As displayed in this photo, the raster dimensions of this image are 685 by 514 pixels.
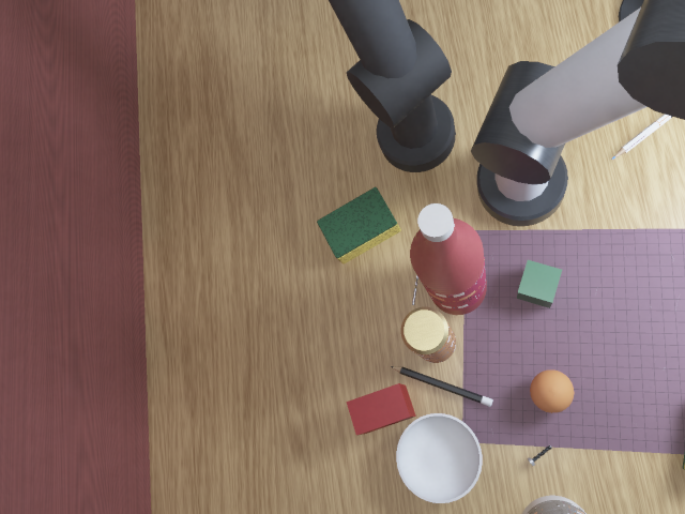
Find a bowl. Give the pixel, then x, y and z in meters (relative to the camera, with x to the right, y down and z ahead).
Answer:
(439, 458), at (0.121, 0.251, 0.762)

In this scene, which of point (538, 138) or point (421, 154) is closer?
point (538, 138)

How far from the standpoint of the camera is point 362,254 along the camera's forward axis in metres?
0.86

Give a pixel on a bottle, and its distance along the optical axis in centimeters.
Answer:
(448,260), 59.0 centimeters

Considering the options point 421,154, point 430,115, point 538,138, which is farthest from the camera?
point 421,154

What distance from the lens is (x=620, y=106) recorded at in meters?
0.47

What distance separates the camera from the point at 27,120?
74.1 centimetres

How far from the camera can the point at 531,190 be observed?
744 mm

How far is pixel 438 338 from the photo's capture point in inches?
26.39

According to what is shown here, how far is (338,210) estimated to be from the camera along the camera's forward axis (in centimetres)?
83.7

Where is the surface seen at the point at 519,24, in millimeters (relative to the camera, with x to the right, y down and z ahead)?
(256, -337, 880)

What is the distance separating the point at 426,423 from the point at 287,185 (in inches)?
15.31

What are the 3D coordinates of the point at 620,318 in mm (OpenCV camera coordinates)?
(346, 77, 752)

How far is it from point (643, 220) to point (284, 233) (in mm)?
485

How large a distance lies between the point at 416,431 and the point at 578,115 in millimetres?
436

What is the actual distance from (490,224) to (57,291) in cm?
54.3

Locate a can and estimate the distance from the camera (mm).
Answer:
[428,334], 674 mm

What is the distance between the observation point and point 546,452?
73.0 cm

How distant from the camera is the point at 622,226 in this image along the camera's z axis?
0.78 meters

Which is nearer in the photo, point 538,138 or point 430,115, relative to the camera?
point 538,138
